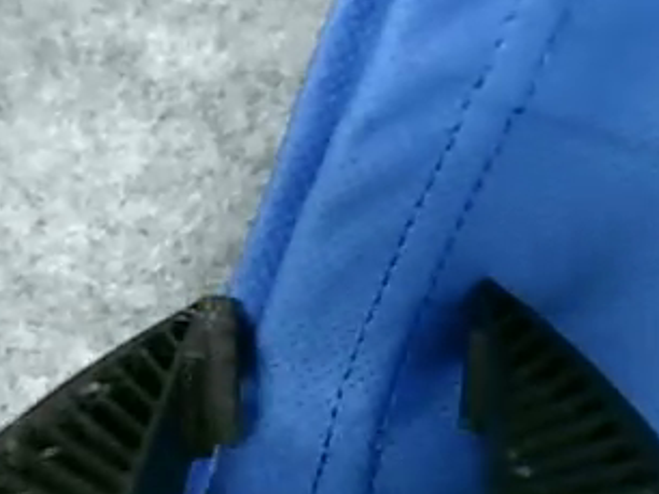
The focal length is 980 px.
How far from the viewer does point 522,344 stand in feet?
0.384

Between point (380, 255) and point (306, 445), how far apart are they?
0.090 ft

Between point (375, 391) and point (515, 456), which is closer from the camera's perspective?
point (515, 456)

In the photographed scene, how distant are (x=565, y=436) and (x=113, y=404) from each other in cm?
4.8

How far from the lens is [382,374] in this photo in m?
0.130

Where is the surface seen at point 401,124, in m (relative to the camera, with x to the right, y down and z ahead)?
(0.009, -0.015, 0.121)

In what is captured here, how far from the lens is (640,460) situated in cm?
9.9

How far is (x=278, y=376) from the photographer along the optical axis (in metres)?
0.131

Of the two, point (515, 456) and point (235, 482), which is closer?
point (515, 456)

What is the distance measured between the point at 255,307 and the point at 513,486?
48 mm

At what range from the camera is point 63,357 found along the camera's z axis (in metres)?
0.154

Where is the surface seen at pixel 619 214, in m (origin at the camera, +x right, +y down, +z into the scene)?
(0.037, -0.004, 0.128)

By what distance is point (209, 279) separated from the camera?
0.150 meters

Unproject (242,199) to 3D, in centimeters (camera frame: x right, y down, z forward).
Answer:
(-1.3, -0.7, 14.6)

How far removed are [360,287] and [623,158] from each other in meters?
0.037

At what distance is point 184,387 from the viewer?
0.387ft

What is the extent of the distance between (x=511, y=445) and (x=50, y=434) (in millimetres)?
47

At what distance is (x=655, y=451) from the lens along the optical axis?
0.099 metres

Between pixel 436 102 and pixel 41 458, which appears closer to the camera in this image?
pixel 41 458

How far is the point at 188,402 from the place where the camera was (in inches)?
4.69
